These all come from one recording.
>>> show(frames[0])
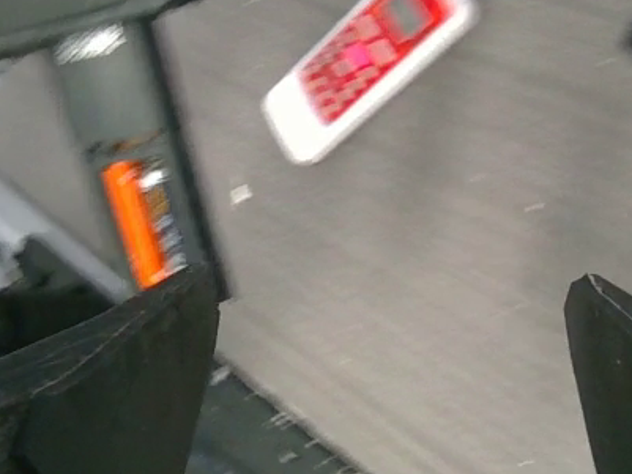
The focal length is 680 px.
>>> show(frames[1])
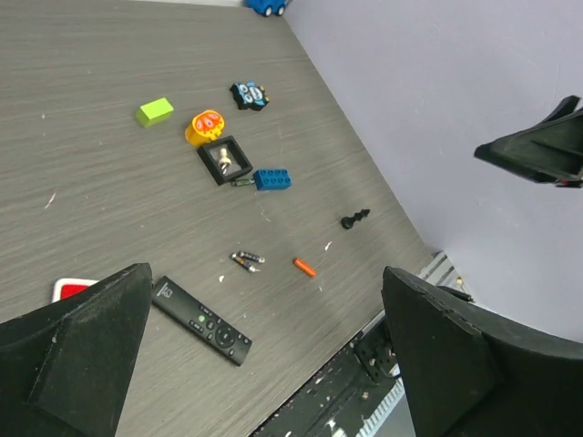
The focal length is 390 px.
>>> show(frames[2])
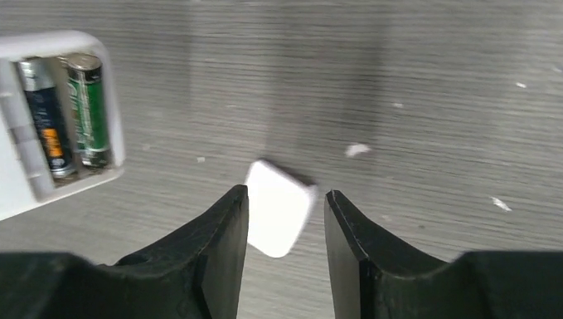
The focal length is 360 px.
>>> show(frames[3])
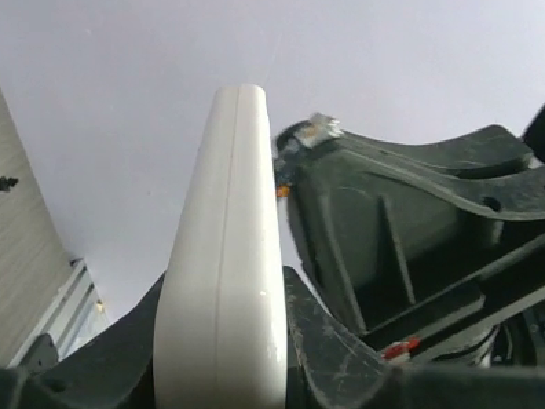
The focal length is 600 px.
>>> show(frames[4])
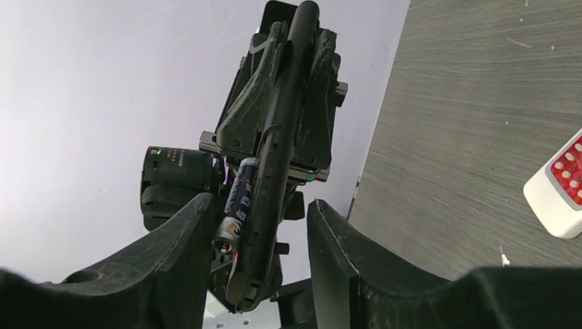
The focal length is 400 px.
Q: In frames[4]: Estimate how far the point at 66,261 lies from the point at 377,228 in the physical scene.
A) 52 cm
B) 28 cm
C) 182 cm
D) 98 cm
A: A
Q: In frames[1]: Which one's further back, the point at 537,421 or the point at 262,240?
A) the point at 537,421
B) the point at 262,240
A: B
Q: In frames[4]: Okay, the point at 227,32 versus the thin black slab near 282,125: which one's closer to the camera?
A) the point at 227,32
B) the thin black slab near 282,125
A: B
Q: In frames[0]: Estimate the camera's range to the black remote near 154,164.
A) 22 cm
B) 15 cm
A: A
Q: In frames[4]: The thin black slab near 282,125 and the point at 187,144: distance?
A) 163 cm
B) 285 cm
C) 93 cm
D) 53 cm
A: D
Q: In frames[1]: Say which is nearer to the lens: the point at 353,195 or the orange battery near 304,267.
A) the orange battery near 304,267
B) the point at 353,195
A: A
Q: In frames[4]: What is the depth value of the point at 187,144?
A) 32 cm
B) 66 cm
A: B
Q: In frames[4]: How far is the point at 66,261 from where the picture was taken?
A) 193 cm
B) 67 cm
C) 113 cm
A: B
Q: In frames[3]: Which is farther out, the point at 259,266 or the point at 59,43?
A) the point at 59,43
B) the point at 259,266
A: A
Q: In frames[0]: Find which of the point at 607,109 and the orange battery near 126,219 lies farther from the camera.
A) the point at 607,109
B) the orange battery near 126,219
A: A
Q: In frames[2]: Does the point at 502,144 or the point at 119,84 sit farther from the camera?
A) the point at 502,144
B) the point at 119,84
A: B
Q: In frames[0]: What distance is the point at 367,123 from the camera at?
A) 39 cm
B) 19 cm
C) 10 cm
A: A
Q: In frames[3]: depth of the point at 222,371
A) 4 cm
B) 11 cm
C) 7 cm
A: C
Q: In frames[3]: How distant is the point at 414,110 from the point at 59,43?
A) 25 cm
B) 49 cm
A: B
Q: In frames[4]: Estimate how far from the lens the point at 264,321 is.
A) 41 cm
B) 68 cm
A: A
